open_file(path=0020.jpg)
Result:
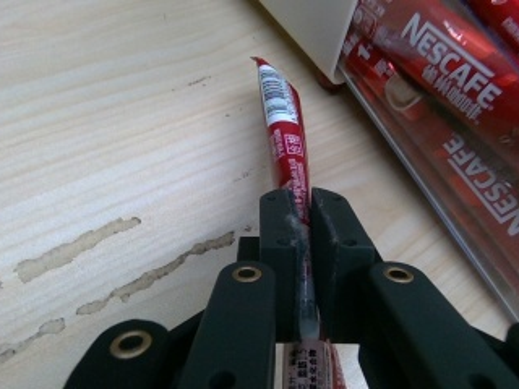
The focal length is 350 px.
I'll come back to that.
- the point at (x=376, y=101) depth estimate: 5.6 inches
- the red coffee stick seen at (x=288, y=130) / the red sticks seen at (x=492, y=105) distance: 2.6 inches
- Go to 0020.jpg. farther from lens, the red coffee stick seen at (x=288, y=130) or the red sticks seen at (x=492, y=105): the red coffee stick
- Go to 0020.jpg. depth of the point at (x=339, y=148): 6.4 inches
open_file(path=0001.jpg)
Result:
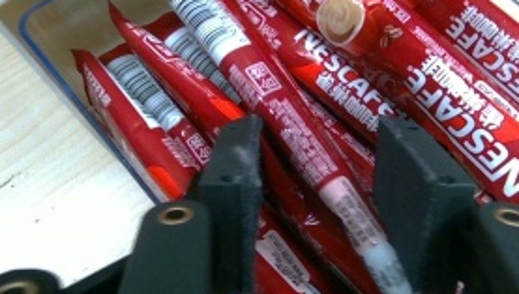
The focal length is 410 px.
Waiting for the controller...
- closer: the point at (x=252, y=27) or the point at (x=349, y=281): the point at (x=349, y=281)
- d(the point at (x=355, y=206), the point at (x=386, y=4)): 2.4 inches
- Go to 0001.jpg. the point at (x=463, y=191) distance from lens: 2.6 inches
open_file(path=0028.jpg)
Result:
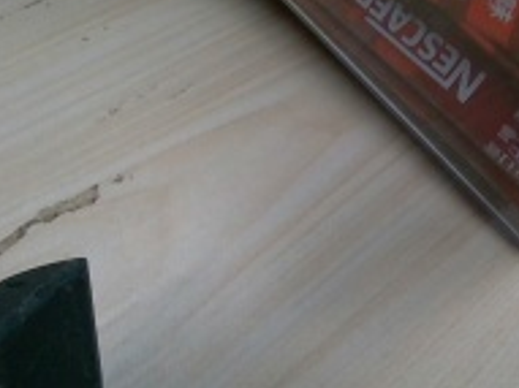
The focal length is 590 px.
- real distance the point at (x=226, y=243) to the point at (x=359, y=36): 2.5 inches
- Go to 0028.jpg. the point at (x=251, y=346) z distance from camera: 5.4 inches
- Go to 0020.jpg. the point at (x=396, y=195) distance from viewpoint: 6.1 inches
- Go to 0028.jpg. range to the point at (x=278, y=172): 6.5 inches
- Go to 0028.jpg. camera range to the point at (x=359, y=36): 6.1 inches
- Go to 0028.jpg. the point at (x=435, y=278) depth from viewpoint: 5.7 inches
